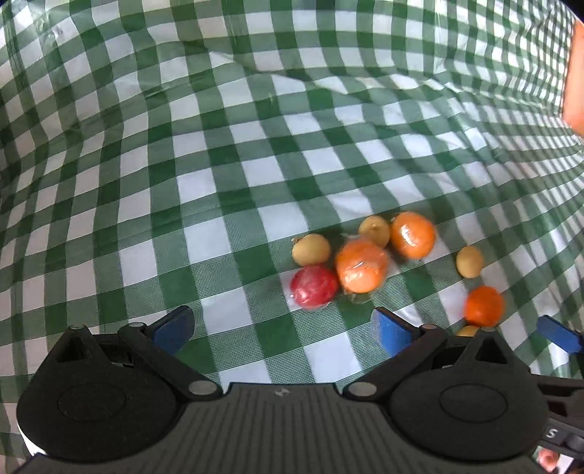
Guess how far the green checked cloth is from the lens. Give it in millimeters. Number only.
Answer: 249
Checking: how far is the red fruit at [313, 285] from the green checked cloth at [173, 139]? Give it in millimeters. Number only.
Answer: 203
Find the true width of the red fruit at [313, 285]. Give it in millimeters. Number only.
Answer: 32
